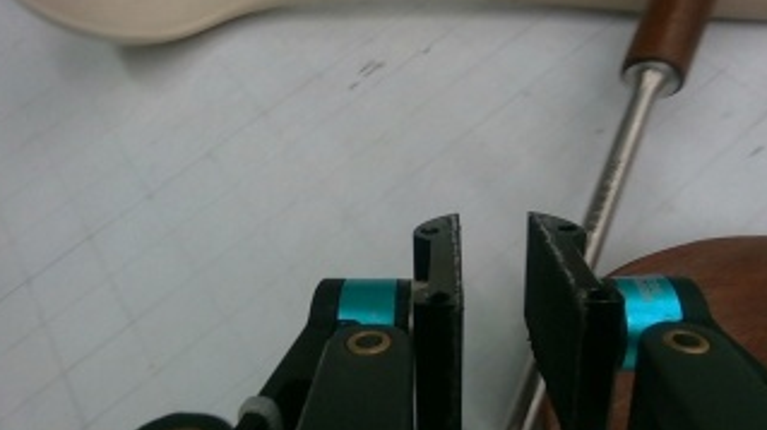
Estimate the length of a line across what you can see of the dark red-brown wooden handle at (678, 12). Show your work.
Actual size ≈ 1.6 cm
Opposite edges: (650, 1), (706, 23)
Apparent size = √((706 - 650)² + (23 - 1)²) = 60 px
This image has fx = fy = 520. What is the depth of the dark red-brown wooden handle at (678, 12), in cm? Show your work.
Depth = focal length · actual size / apparent size = 520 · 1.6 / 60 = 13.9 cm
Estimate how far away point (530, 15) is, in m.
0.187
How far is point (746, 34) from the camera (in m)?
0.169
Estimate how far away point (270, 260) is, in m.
0.161
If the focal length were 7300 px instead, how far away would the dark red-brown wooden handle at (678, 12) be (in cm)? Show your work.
Depth = focal length · actual size / apparent size = 7300 · 1.6 / 60 = 194.7 cm
